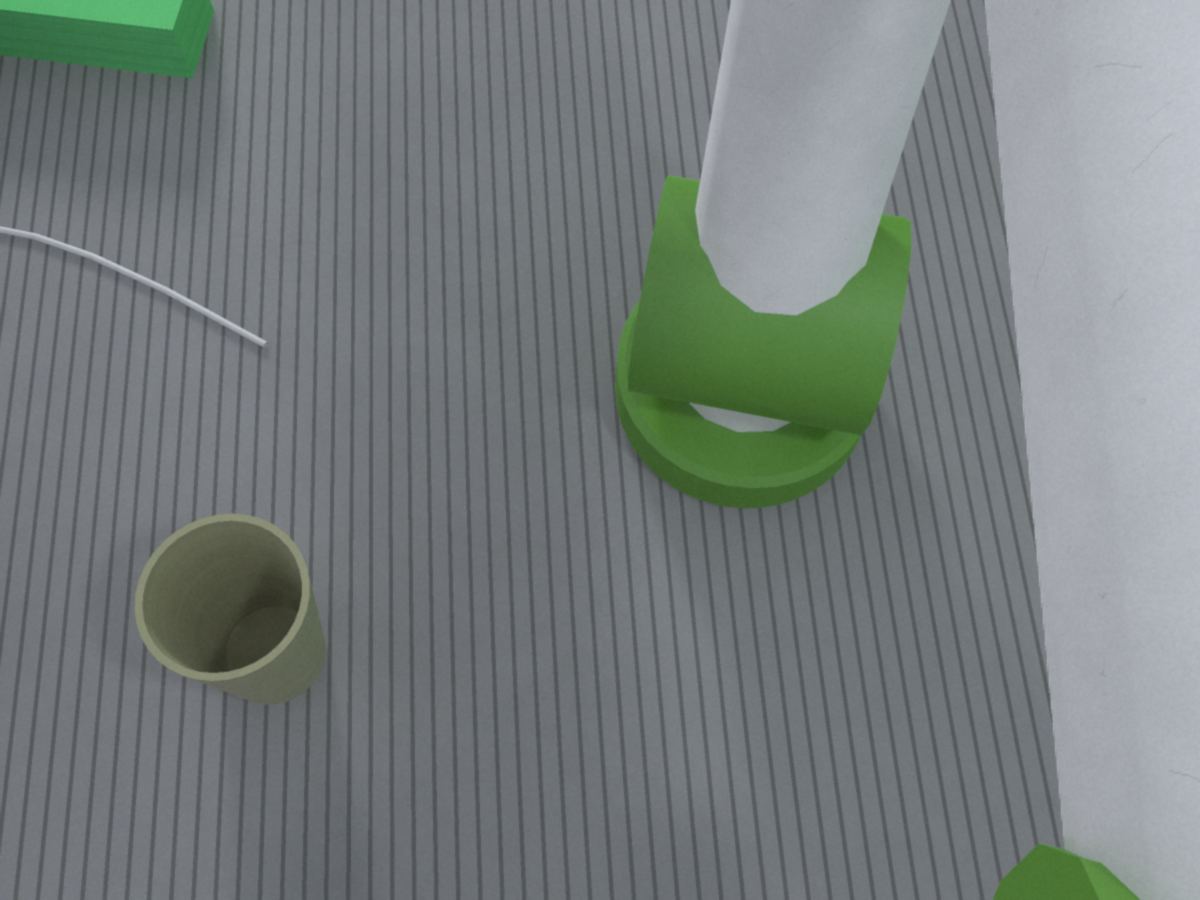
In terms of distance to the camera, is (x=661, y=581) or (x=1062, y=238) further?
(x=661, y=581)

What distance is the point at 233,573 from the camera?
552 millimetres

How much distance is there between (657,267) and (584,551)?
0.157 metres

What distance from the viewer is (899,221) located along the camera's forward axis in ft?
1.744

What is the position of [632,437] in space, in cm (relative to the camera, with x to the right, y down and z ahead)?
(1.6, -0.6, 61.6)

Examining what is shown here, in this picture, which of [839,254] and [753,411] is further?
[753,411]

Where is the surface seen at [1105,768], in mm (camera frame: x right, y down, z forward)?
(82, 52, 206)

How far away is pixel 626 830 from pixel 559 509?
0.153 m

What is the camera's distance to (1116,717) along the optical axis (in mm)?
203

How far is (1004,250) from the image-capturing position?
26.70 inches

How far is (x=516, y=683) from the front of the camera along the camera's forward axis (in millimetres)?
582

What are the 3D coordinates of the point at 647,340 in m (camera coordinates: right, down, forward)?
(0.020, -0.045, 0.523)

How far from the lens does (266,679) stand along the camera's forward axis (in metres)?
0.512

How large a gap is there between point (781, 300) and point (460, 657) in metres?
0.222

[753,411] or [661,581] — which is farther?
[661,581]

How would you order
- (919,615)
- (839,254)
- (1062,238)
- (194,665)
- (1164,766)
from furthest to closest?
(919,615)
(194,665)
(839,254)
(1062,238)
(1164,766)

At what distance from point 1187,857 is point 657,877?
38.4cm

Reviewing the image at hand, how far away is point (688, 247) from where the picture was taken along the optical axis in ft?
1.687

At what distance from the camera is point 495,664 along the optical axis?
0.585m

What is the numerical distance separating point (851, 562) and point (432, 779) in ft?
0.721

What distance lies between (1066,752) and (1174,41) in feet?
0.389

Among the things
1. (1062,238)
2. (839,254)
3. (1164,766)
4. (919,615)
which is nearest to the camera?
(1164,766)

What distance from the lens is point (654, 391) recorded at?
1.819 feet
